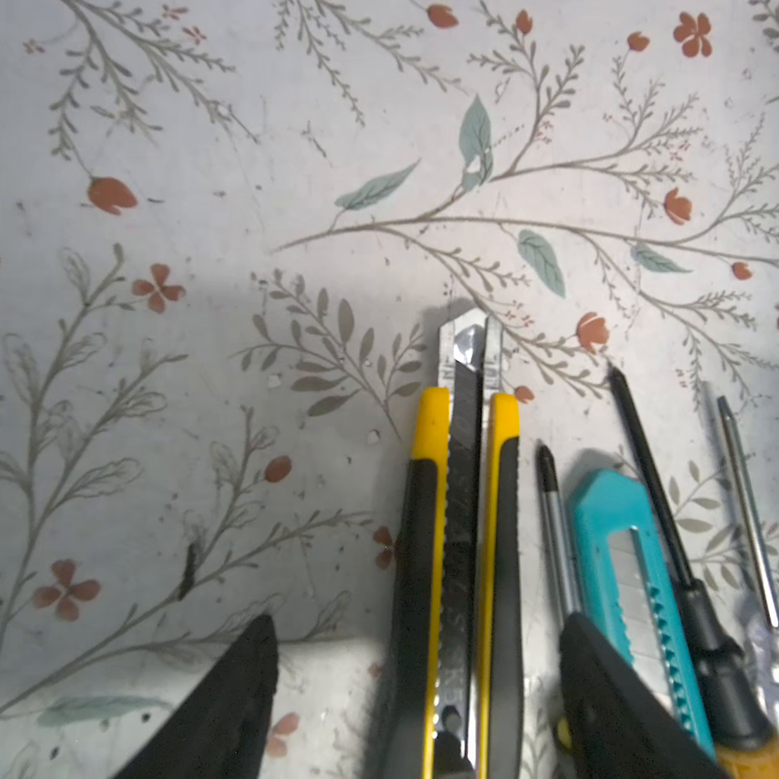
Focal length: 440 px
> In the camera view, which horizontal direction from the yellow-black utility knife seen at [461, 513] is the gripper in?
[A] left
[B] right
A
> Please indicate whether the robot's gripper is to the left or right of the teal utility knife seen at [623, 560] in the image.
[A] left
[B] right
A
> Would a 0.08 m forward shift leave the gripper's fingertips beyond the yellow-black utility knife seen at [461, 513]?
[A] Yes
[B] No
A
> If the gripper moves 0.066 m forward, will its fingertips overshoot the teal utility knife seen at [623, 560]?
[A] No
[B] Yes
B
